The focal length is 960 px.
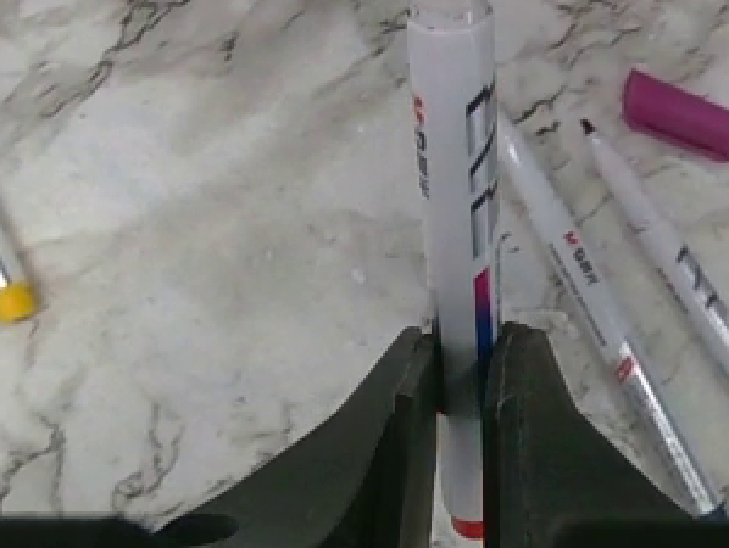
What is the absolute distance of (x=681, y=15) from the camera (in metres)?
0.251

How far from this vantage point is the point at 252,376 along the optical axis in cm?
25.0

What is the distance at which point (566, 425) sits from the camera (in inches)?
3.99

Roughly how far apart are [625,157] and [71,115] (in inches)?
5.60

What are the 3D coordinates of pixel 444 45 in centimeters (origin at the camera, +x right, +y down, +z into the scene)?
(0.9, -2.6, 10.6)

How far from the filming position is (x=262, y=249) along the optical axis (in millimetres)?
250

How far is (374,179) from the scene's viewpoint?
0.821 feet

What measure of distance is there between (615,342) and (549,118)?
62mm

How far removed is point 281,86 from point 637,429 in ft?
0.429

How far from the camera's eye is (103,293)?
0.249 m

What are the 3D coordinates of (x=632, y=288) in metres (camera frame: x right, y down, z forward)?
(0.073, 0.004, 0.252)

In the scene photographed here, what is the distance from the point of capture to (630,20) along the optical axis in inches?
9.88

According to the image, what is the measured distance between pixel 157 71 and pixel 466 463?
14.5 cm

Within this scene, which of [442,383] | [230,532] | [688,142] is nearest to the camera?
[230,532]

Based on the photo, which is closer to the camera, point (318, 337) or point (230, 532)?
point (230, 532)

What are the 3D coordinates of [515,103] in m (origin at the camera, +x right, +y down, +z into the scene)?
(0.040, -0.045, 0.251)

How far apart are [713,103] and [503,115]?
5.9 cm

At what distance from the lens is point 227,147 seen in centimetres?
24.9

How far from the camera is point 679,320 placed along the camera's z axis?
25.3 centimetres

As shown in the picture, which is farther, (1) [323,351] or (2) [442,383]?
(1) [323,351]

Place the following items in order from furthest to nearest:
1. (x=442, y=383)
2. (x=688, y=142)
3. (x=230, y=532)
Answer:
(x=688, y=142) > (x=442, y=383) > (x=230, y=532)

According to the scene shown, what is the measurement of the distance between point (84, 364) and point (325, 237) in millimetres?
66

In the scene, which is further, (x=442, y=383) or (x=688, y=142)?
(x=688, y=142)
